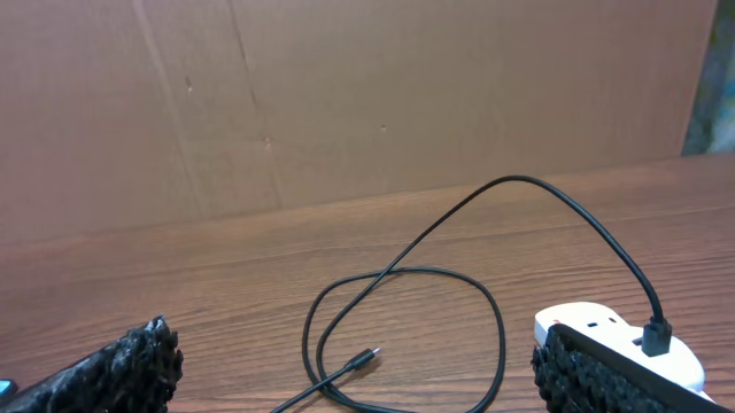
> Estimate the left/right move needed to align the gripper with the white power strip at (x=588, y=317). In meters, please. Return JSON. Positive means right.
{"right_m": 0.179}
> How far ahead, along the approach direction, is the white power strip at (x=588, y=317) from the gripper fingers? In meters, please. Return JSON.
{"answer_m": 0.162}
